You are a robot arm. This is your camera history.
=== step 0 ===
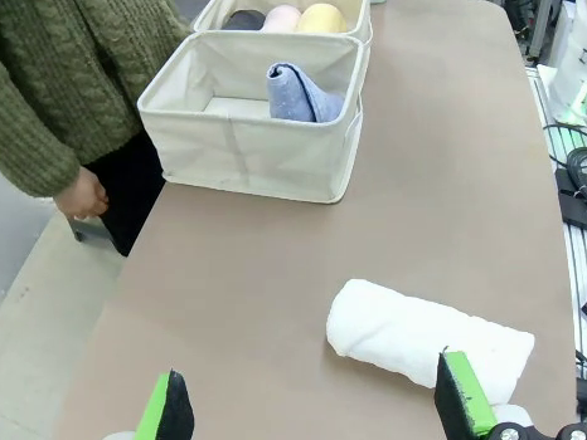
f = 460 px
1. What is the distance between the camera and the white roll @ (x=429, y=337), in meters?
0.427 m
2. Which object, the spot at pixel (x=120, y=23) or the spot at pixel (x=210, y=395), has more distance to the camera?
the spot at pixel (x=120, y=23)
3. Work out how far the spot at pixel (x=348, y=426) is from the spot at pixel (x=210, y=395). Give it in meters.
0.155 m
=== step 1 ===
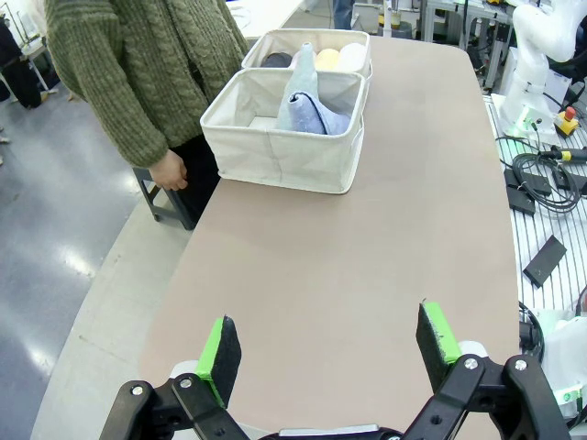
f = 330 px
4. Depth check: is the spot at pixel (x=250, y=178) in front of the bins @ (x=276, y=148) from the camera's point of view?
no
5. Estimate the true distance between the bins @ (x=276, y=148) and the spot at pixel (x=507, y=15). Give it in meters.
2.348 m
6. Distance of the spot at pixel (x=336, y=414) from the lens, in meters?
0.404 m
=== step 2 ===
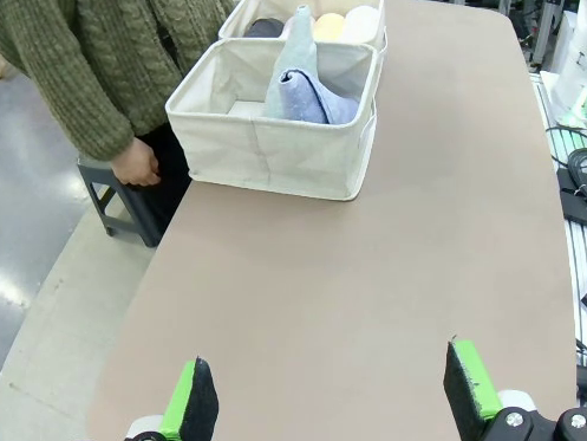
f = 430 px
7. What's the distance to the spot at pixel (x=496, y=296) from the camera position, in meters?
0.512 m
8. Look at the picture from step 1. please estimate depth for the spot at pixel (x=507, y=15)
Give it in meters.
1.667 m
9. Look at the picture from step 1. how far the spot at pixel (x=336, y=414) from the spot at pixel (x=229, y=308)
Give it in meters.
0.235 m
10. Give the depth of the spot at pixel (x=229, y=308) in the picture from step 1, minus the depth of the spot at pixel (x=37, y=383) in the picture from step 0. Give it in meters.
-0.832 m
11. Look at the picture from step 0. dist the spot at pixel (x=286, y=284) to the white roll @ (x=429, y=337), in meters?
0.196 m
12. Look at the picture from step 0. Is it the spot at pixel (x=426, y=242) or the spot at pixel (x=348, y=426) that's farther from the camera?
the spot at pixel (x=426, y=242)
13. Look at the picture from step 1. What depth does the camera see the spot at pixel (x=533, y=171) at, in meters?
0.782 m
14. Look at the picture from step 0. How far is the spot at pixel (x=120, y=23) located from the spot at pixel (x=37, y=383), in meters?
1.300 m
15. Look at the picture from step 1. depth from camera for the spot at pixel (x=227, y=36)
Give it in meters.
0.748 m
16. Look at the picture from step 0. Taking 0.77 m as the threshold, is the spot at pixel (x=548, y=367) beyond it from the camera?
no
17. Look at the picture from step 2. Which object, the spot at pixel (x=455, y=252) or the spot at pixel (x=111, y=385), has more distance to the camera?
the spot at pixel (x=455, y=252)
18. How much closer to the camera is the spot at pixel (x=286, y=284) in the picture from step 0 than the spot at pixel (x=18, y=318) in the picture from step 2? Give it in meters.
0.999 m
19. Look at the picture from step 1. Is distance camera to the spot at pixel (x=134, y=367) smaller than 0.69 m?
no
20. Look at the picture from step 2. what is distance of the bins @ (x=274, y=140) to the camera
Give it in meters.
0.563 m
